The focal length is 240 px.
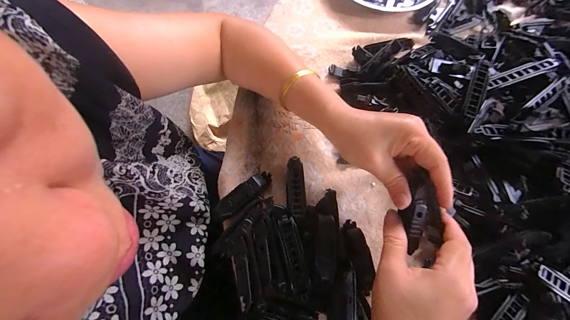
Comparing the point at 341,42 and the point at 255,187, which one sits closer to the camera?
the point at 255,187

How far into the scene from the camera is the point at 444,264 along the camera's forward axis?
190mm

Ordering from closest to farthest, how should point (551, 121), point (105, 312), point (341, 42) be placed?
point (105, 312), point (551, 121), point (341, 42)

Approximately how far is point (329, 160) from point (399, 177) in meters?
0.114

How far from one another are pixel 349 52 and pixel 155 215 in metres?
0.348

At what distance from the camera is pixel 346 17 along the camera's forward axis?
392 mm

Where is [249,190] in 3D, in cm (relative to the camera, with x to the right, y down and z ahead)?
(-4.2, 3.5, 28.6)

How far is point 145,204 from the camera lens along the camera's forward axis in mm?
267

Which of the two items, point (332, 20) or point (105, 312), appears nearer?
point (105, 312)

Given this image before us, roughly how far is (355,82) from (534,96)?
0.624 ft

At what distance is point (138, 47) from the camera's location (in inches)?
9.09

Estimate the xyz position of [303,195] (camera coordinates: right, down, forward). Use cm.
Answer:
(2.2, 4.2, 28.4)

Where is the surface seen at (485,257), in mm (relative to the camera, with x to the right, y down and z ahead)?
(216, 105, 262)

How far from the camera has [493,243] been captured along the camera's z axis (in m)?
0.261

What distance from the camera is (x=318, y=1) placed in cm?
40.0

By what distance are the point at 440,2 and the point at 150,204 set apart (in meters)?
0.526

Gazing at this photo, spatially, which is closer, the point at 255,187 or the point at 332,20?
the point at 255,187

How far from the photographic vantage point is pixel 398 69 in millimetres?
305

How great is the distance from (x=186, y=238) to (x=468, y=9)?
1.782 ft

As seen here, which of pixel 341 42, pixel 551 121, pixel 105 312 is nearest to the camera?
pixel 105 312

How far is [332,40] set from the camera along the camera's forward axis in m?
0.375

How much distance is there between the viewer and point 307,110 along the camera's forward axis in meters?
0.261

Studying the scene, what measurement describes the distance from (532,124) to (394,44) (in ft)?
0.590
